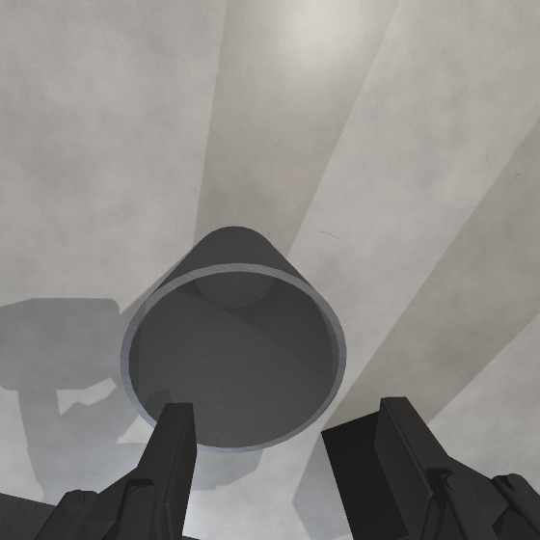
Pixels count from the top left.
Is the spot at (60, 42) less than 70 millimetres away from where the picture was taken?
No.
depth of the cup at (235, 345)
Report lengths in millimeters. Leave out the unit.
204
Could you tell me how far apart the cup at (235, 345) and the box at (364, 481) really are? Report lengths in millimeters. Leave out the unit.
141
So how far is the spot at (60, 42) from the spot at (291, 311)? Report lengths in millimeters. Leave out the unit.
188
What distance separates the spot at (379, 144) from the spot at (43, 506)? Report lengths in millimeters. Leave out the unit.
1594
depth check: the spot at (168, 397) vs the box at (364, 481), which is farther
box at (364, 481)
